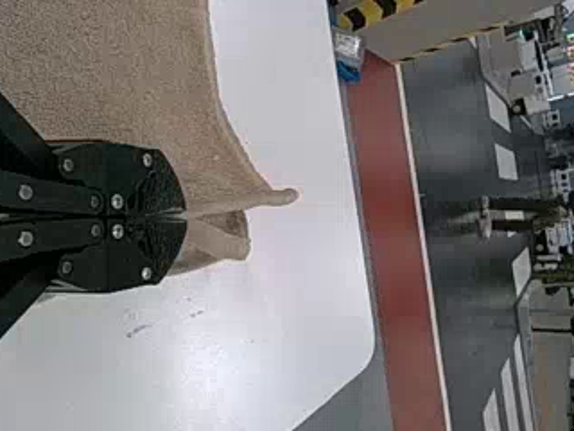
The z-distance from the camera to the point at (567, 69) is 420.2 in.
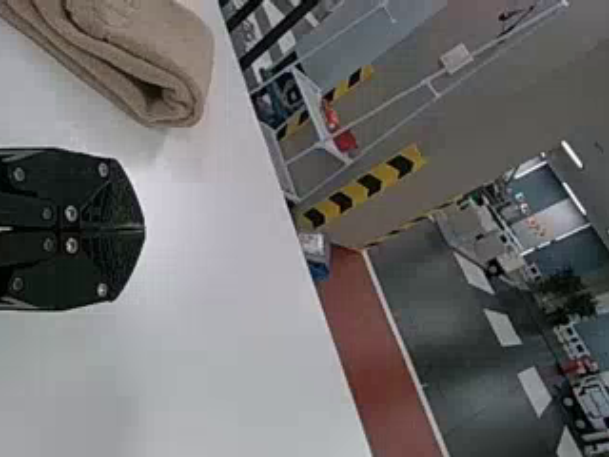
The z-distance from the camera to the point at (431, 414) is 108.2 in.
